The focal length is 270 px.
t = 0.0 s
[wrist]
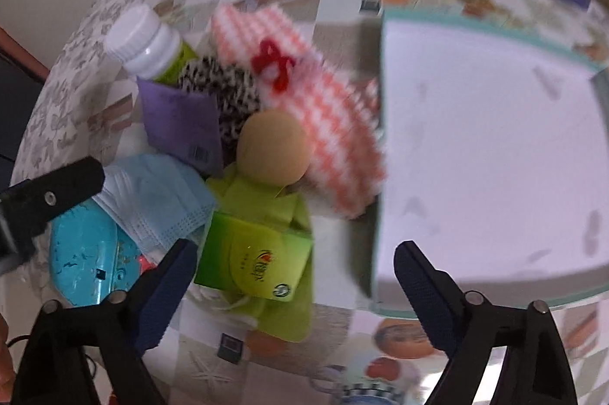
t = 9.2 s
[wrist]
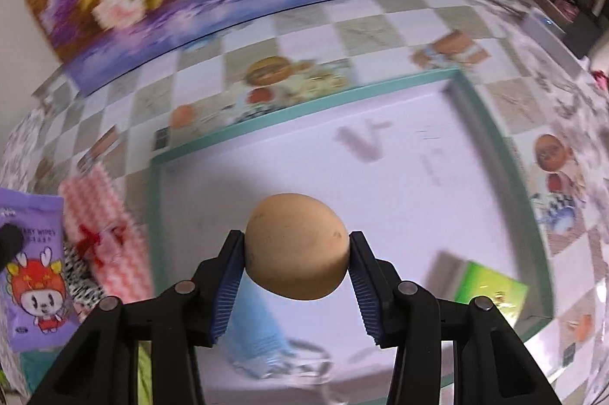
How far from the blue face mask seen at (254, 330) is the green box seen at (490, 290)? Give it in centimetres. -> ~16.4 cm
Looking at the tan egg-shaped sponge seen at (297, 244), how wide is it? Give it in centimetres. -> ~4.3 cm
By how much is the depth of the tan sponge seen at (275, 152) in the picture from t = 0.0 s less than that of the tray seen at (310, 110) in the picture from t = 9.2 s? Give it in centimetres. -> 4.8 cm
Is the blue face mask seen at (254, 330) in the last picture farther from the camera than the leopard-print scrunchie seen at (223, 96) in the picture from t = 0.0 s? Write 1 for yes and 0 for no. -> 0
